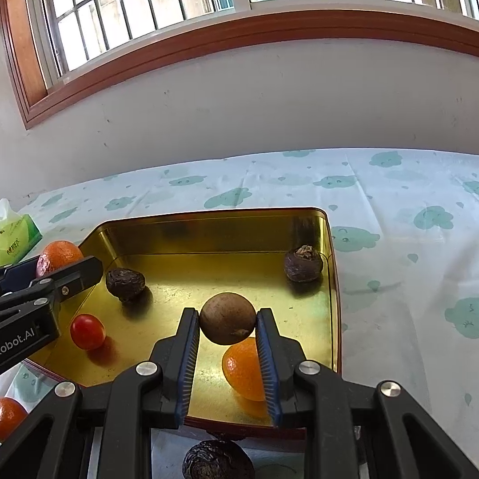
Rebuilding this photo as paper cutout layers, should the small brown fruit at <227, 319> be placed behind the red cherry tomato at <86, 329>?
no
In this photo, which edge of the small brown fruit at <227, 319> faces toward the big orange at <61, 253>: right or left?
left
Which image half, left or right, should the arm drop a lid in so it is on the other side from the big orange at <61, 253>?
right
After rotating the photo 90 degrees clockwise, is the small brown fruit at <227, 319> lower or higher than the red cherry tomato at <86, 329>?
lower
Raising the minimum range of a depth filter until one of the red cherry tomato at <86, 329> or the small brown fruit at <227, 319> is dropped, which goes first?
the small brown fruit
